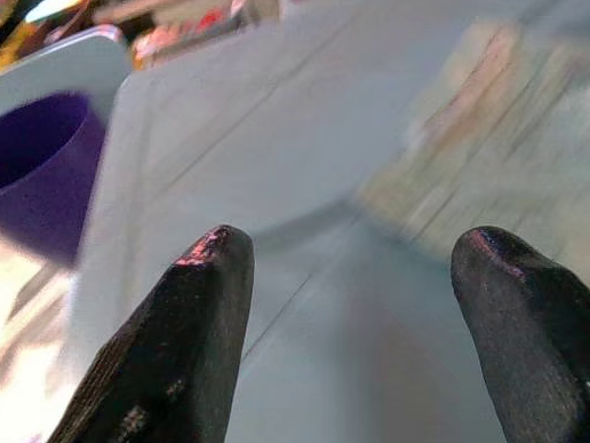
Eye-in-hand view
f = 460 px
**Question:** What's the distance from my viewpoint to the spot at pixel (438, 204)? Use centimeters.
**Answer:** 17.4 cm

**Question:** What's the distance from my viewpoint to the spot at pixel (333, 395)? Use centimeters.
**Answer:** 12.8 cm

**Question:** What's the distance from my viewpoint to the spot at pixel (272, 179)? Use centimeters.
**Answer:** 23.0 cm

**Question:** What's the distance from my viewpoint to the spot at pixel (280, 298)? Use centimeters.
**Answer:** 17.0 cm

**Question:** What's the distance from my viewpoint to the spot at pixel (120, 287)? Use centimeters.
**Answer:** 21.2 cm

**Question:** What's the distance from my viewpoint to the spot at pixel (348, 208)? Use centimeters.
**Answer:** 19.3 cm

